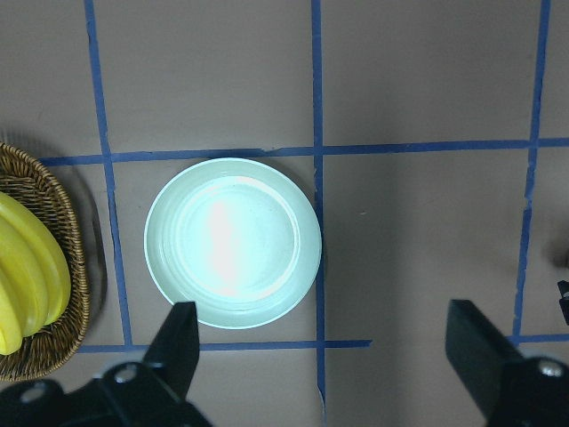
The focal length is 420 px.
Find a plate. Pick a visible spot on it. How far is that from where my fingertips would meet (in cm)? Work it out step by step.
Where the fingertips would meet: pixel (321, 312), depth: about 15.9 cm
Plate: pixel (234, 239), depth: about 48.2 cm
Forward = object depth - fingertip depth = 48.2 - 15.9 = 32.3 cm
Right of the fingertips: about -7.8 cm
Down from the fingertips: about -0.6 cm
Distance = sqrt(forward^2 + right^2 + down^2) = sqrt(32.3^2 + (-7.8)^2 + (-0.6)^2) = 33.2 cm
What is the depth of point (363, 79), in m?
0.449
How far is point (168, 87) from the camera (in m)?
0.453
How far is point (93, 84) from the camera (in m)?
0.454
